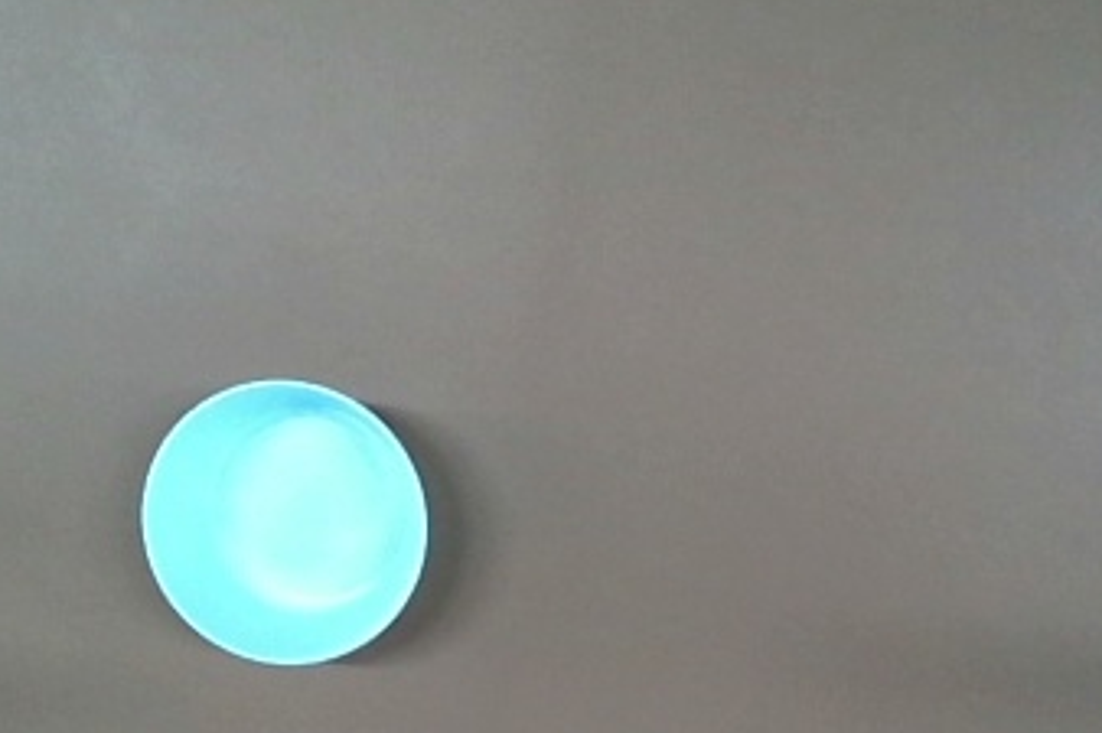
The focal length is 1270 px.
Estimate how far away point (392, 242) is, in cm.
54.8
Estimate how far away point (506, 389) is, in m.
0.555
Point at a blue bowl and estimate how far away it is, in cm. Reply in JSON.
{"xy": [285, 503], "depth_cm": 55.8}
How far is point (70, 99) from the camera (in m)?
0.546
